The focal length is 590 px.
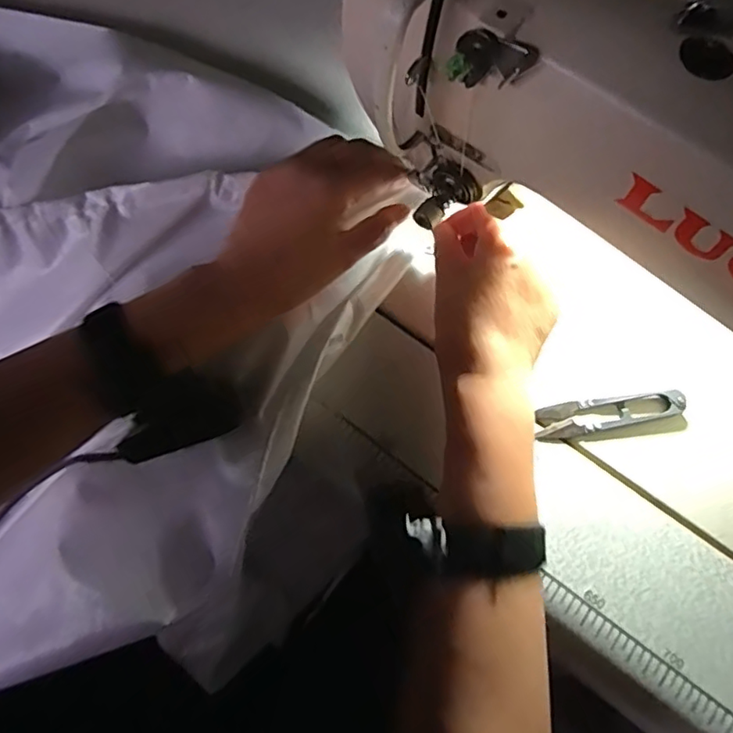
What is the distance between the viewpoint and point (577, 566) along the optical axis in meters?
0.354

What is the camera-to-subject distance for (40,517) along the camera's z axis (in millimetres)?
405

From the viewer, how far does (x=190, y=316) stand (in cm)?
34.1

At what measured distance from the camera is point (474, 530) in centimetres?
28.9

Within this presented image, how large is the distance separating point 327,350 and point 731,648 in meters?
0.294

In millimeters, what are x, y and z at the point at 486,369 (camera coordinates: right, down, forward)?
(66, 0, 317)

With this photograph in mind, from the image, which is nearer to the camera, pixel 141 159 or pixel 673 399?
pixel 673 399

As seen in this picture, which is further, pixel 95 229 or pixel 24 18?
pixel 24 18

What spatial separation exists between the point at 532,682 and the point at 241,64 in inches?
18.75

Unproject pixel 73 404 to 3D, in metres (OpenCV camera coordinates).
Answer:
(-0.154, 0.018, 0.338)

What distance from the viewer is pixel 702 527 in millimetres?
354

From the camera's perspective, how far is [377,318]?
0.411m

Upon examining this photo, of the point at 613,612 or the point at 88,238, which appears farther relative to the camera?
the point at 88,238

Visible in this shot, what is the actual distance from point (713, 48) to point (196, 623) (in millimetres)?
405

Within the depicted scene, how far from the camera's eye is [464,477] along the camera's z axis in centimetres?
30.2

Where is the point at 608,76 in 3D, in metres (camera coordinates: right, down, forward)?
(0.089, -0.107, 0.199)

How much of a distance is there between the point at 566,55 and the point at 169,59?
0.352m

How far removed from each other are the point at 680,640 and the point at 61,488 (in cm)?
38.6

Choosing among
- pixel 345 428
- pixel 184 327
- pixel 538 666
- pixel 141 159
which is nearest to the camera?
pixel 538 666

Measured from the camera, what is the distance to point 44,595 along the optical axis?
0.402m

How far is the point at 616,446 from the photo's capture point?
1.230 feet

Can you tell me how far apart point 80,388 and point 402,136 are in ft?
0.707

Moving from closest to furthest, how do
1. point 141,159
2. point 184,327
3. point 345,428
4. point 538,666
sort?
point 538,666, point 184,327, point 345,428, point 141,159
